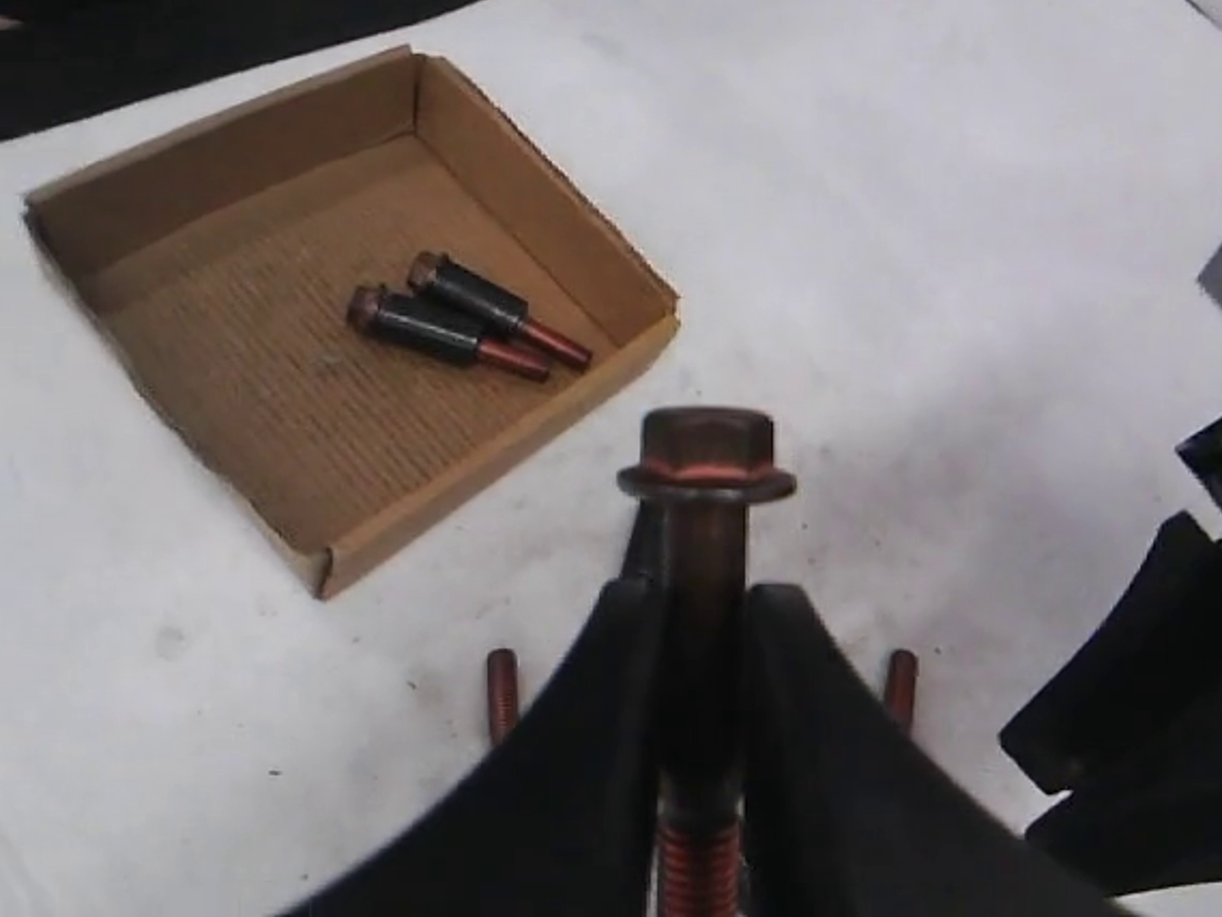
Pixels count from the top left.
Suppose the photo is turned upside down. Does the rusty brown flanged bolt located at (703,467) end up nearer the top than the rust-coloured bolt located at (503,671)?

no

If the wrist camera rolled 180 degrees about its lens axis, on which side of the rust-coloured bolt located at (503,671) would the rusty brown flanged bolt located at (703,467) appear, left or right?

left

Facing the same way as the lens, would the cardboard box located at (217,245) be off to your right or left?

left

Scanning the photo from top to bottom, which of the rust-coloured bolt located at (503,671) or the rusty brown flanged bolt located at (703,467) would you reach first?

the rusty brown flanged bolt

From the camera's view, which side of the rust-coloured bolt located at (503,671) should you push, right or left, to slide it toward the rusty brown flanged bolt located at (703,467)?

left

